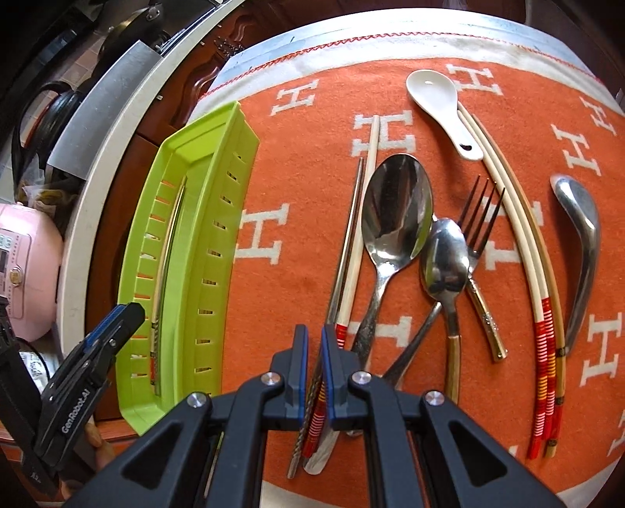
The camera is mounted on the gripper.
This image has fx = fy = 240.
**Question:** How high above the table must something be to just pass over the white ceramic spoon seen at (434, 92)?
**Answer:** Approximately 3.0 cm

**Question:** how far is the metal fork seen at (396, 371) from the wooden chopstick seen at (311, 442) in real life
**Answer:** Approximately 6.7 cm

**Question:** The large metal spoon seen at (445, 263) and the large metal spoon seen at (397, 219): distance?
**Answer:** Approximately 3.3 cm

